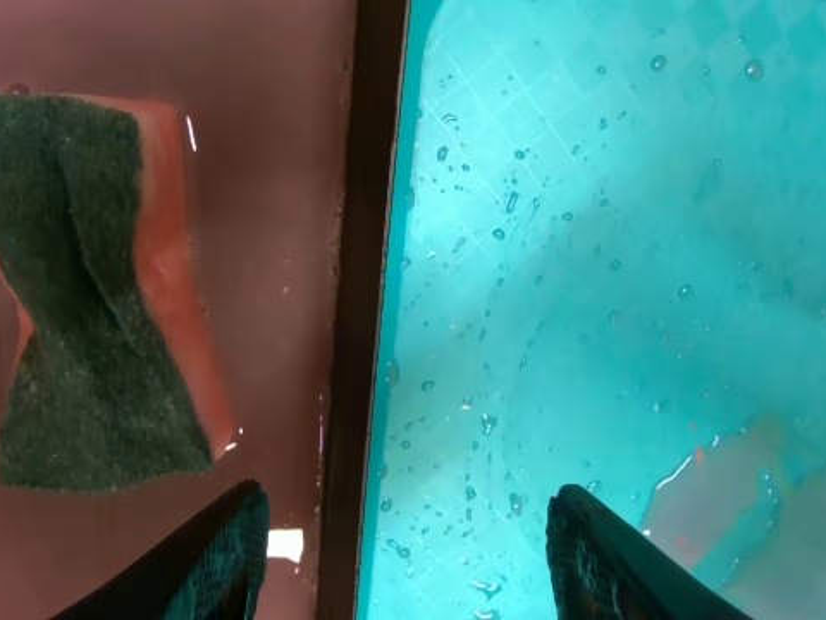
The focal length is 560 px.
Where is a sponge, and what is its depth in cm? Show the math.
Location: (54, 169)
Edges: (30, 95), (97, 490)
Apparent size = √((97 − 30)² + (490 − 95)²) = 401 px
Real size ≈ 8.8 cm
Depth = focal length × real size / apparent size = 560 × 8.8 / 401 = 12.3 cm
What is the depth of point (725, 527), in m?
0.200
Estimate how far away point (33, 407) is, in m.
0.127
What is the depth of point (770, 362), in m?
0.187
